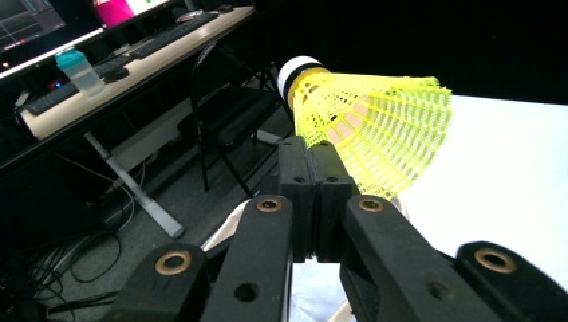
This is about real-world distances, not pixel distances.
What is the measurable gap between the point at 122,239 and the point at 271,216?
1761 millimetres

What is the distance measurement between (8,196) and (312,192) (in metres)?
1.659

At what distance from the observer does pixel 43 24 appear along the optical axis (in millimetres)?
1159

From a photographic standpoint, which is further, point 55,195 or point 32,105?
point 55,195

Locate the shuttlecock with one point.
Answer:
(375, 128)

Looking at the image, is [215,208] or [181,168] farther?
[181,168]

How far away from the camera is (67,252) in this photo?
1.601 m

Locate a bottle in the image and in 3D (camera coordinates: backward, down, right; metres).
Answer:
(82, 70), at (-1.007, -0.317, -0.705)

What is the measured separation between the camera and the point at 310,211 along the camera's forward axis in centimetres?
8.5

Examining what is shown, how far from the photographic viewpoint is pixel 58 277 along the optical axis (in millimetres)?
1487

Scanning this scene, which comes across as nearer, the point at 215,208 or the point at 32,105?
the point at 32,105

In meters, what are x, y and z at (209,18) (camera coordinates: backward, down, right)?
(-1.396, -0.690, -0.359)

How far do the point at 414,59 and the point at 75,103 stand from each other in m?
1.298

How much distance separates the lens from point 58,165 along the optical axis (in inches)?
58.50

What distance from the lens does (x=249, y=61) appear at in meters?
1.341

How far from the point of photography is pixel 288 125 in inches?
74.11

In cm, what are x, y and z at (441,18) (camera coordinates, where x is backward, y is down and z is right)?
(-98.8, -49.0, 53.9)

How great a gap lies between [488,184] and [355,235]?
437mm

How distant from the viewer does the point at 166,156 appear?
2061mm
